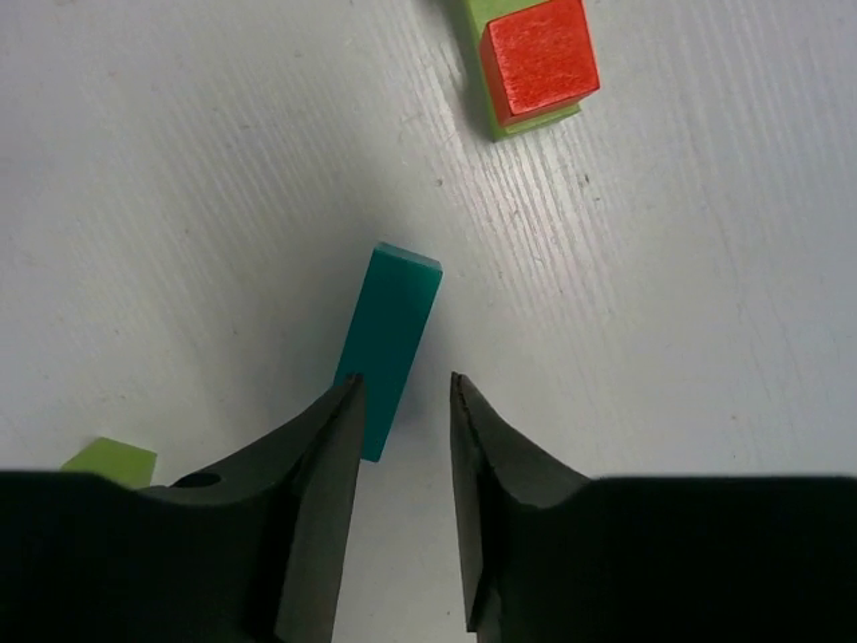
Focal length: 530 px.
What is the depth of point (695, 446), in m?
0.22
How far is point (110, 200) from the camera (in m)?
0.19
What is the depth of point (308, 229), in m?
0.20
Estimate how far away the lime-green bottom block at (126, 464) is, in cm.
20.0
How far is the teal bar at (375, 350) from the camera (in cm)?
18.2
